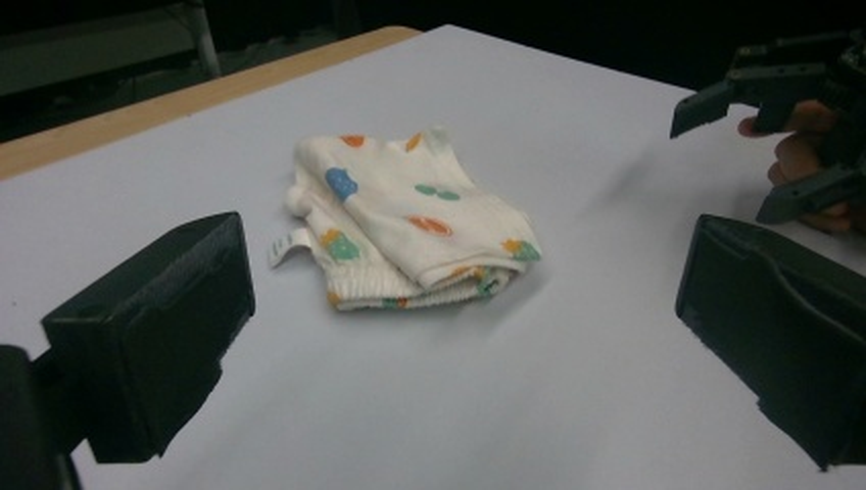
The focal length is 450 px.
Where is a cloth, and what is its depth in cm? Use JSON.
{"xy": [419, 241], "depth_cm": 23.8}
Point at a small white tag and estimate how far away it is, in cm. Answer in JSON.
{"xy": [297, 239], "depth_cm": 26.0}
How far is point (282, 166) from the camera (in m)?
0.34
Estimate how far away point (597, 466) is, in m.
0.18
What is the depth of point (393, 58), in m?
0.53
